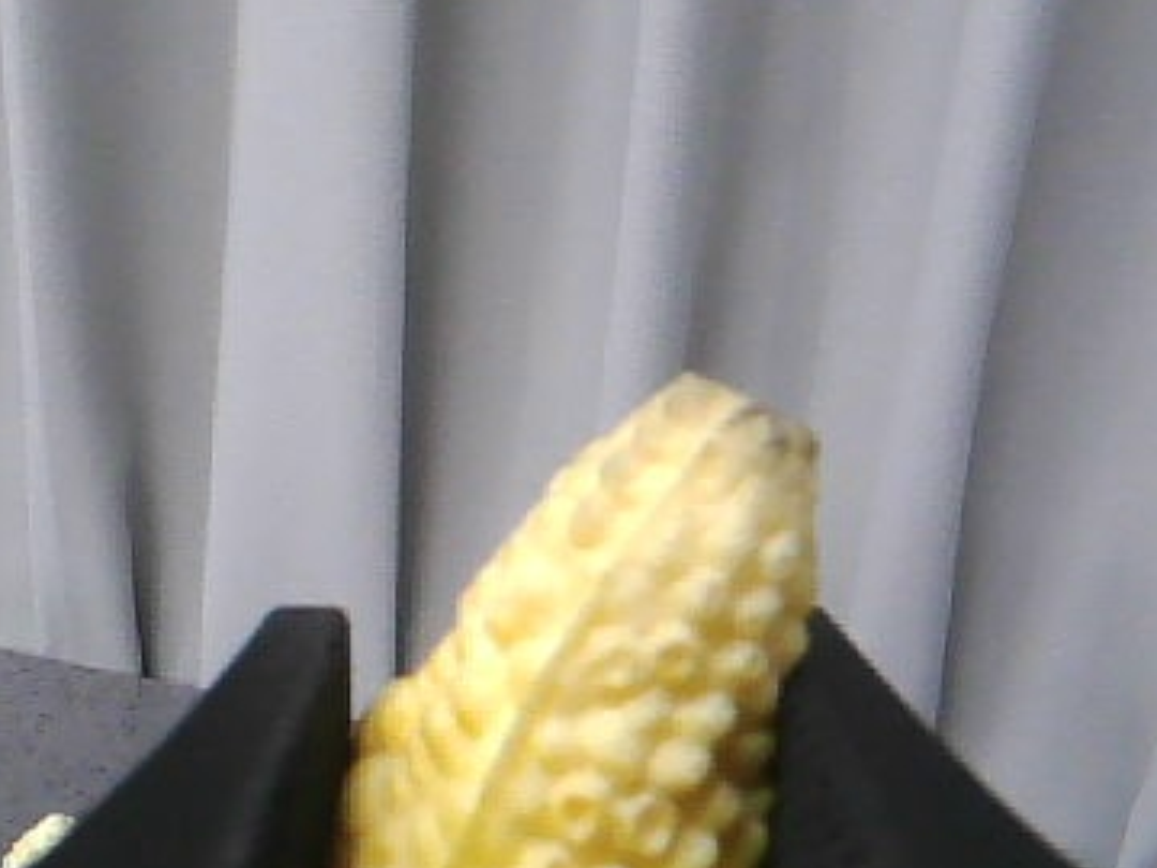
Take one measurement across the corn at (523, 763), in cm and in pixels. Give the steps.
Actual size ~ 2.5 cm
Edge pixels: (356, 748), (766, 786)
Apparent size = sqrt((766 - 356)**2 + (786 - 748)**2) = 412 px
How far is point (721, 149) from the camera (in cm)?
63.2
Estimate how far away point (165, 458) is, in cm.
76.1
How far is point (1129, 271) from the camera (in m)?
0.62
